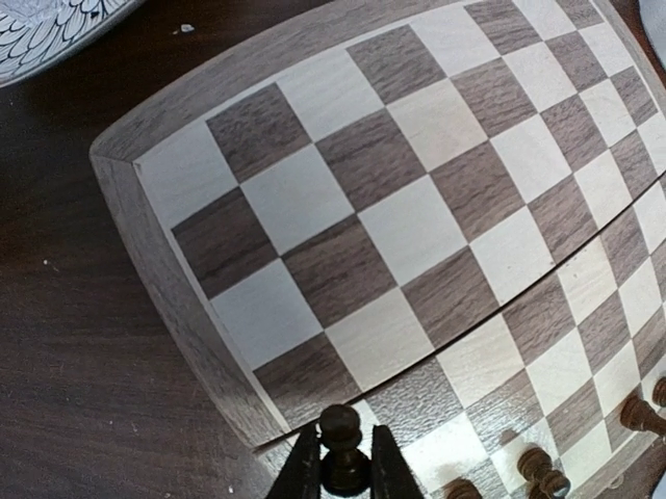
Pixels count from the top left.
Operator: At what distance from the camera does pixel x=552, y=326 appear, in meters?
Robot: It's roughly 0.126 m from the lens.
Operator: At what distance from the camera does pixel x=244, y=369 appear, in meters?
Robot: It's roughly 0.120 m from the lens.
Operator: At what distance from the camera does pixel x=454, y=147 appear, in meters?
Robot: It's roughly 0.123 m from the lens.
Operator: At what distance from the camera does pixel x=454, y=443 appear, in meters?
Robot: It's roughly 0.125 m from the lens.
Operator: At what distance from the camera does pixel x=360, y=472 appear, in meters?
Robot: It's roughly 0.084 m from the lens.
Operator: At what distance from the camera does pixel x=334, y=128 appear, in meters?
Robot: It's roughly 0.121 m from the lens.
